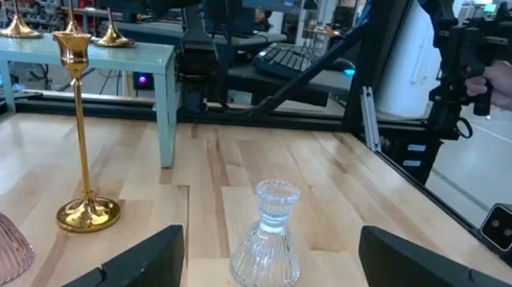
how far ahead along the gripper direction is the tall gold holder at <90, 213>
Measure in cm.
Roughly 22.7cm.
The gripper needs to line up with the tall gold holder at <90, 213>; what side-to-side move does that take? Measure in cm.
17.3cm to the left.
